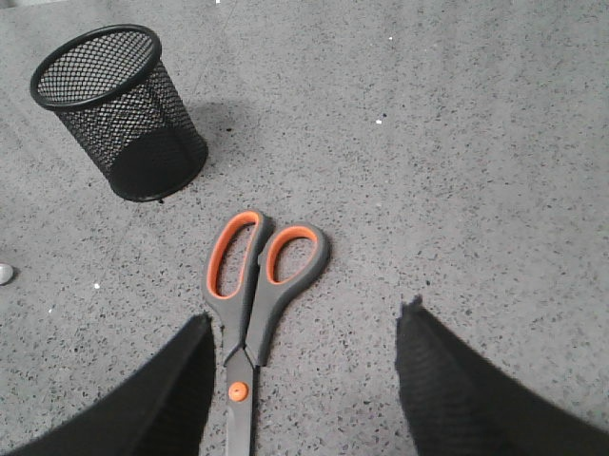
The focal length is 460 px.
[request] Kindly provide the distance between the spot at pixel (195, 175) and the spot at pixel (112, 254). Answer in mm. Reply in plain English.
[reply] They're about 84 mm apart.
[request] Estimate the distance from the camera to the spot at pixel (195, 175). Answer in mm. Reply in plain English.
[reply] It's about 366 mm away.
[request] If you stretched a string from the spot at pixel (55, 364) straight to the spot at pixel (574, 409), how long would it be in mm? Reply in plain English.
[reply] It's about 285 mm.
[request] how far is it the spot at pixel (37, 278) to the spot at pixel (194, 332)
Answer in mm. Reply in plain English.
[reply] About 287 mm, straight-line.
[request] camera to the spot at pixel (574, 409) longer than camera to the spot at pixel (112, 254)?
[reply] No
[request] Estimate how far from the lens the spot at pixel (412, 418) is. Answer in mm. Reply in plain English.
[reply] About 104 mm.
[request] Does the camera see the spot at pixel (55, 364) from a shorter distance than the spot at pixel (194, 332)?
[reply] No
